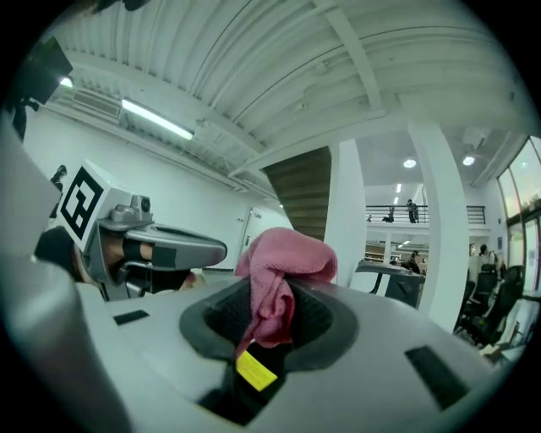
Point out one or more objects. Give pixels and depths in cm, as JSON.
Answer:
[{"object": "cloth", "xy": [282, 262], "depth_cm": 9.2}]

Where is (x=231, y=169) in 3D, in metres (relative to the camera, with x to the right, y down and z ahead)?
(-0.826, -0.985, 2.743)

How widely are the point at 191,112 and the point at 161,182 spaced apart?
174.6cm

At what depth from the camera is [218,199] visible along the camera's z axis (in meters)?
3.148

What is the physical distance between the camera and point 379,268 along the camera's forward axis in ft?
2.985

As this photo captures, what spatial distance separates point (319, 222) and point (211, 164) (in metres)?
2.795

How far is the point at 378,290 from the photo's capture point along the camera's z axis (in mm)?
838

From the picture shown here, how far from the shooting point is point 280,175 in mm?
2343

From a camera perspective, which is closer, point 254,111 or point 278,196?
point 254,111

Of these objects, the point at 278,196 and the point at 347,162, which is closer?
the point at 347,162

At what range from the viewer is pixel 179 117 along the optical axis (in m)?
1.495

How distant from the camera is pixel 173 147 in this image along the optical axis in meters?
2.276

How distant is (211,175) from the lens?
2667mm

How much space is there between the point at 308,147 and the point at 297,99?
60.2 cm

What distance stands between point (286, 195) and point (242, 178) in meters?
1.109

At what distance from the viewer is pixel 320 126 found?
4.052 ft

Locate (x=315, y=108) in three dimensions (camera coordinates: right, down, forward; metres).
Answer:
(0.550, -1.205, 1.183)

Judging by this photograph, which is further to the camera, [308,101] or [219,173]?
[219,173]
